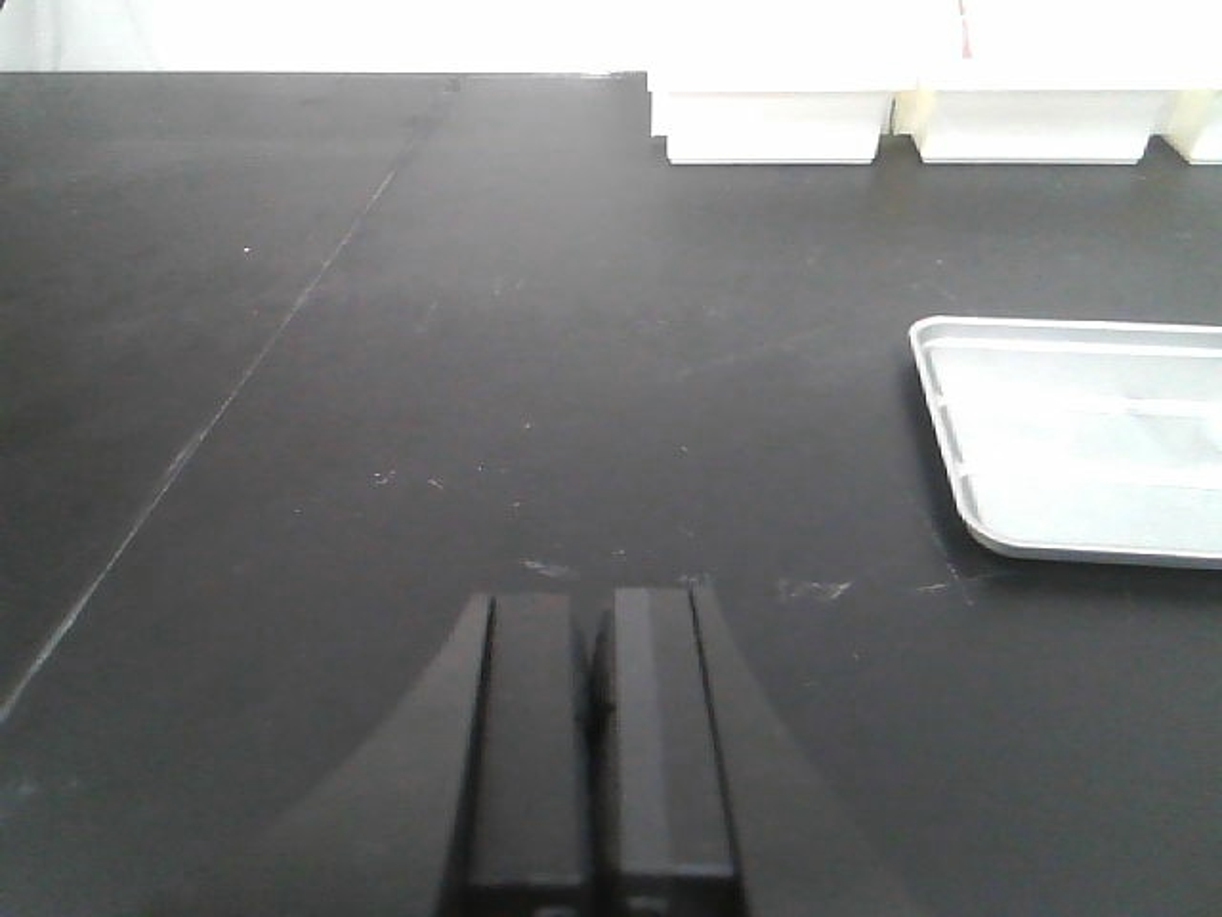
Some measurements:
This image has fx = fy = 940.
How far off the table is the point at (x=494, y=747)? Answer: 15.3 centimeters.
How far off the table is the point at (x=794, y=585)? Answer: 0.0 centimeters.
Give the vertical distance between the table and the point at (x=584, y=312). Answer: 0.0 centimeters.
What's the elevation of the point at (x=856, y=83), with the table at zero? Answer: 6.0 centimeters.
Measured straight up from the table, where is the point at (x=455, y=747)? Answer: 15.6 centimeters.
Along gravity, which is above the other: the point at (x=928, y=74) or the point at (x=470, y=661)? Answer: The point at (x=470, y=661).
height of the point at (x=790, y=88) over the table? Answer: 5.7 centimeters.
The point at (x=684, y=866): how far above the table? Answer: 15.9 centimeters.
